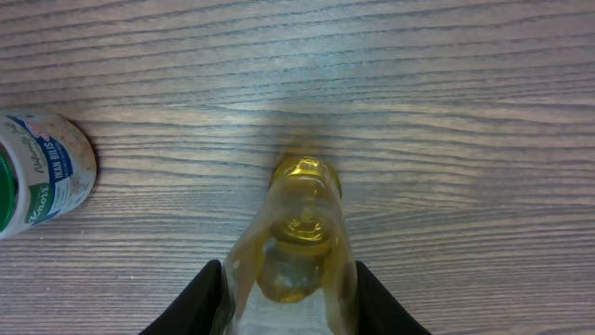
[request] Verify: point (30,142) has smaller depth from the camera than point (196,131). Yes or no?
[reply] Yes
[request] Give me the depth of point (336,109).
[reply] 19.2cm
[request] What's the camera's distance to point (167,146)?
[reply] 19.5cm
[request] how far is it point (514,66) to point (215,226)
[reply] 22.0cm
